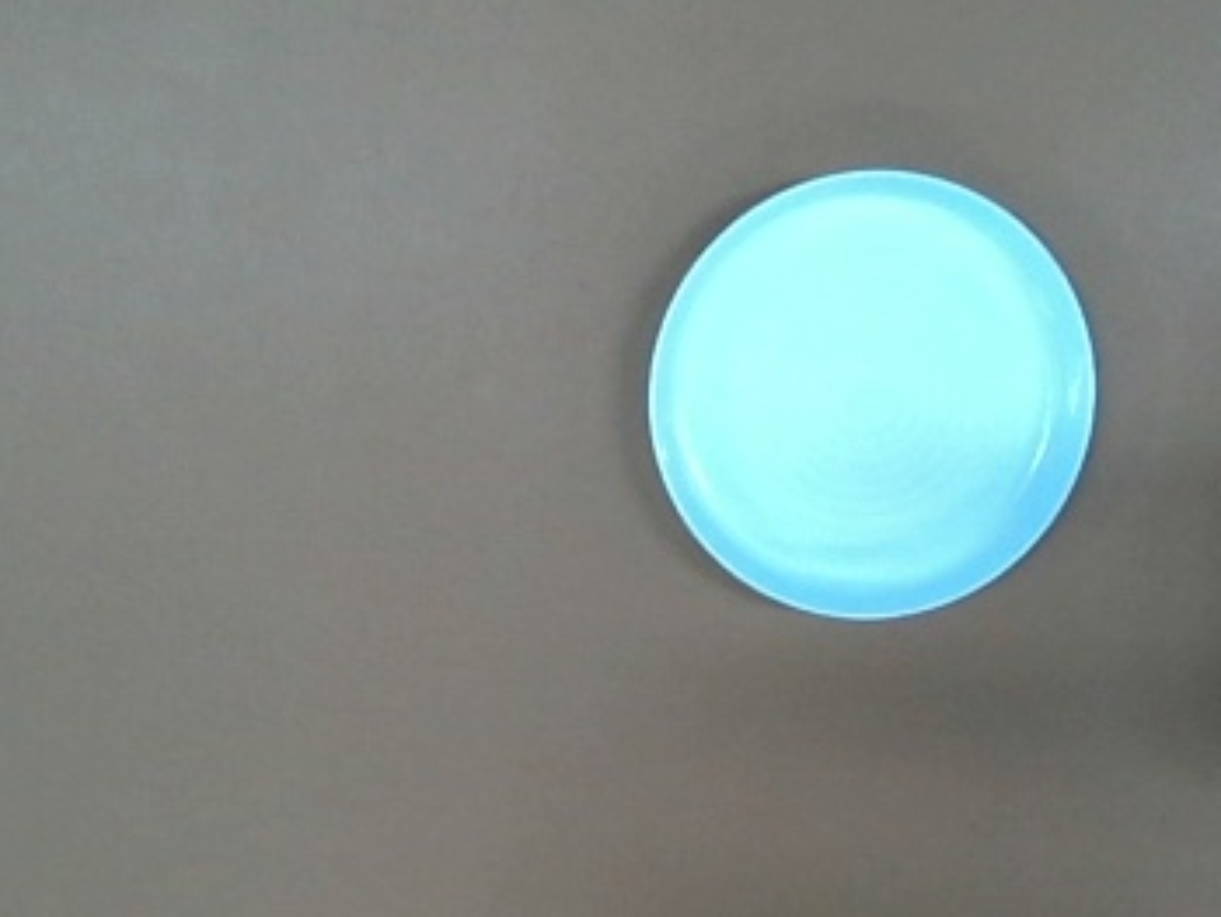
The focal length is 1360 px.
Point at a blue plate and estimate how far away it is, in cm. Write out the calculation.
Pixel: (877, 364)
Edge pixels: (872, 172), (872, 618)
Span in pixels = 618 - 172 = 446 px
Real span ≈ 18.5 cm
Depth = focal length · real span / span in pixels = 1360 · 18.5 / 446 = 56.4 cm
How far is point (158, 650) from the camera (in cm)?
59.4
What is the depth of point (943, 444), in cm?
57.8
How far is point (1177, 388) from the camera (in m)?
0.580
